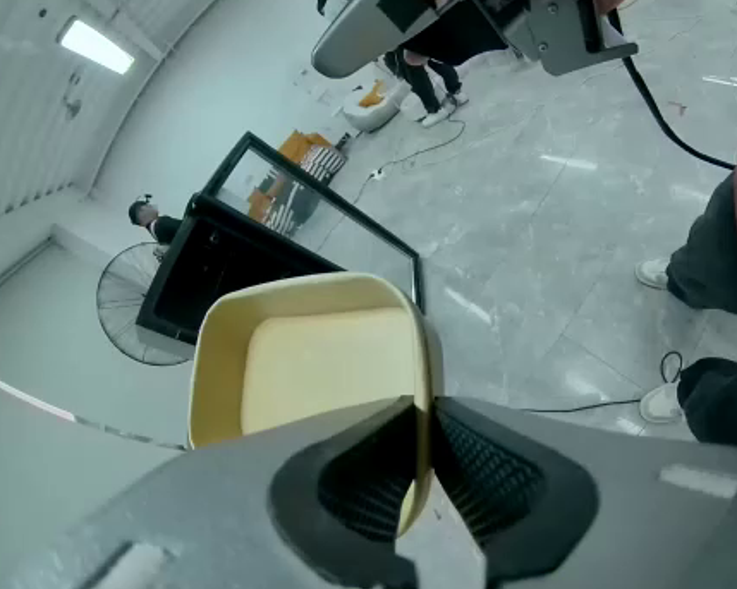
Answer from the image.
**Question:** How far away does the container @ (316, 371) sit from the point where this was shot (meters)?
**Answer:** 0.16 m

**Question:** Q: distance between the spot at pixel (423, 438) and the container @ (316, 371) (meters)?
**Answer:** 0.08 m

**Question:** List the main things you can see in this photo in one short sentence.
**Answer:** There is a pale yellow bin, a black-framed cabinet with an open glass door, a round wire-like frame, several people, cables on a tiled floor, and a ceiling light.

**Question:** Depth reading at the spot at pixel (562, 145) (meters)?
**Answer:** 0.96 m

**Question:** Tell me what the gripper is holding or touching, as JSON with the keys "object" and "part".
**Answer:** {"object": "pale yellow bin", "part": "side wall"}

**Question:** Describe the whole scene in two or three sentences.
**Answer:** A tilted wide-angle view shows a bright room with pale walls and a shiny grey tiled floor. A gripper with dark, textured fingers is in the foreground at a pale yellow bin, with a black cabinet whose glass door is open just beyond it. Several people are partly visible around the room, and cables run across the floor.

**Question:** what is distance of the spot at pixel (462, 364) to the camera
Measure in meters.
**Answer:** 1.02 m

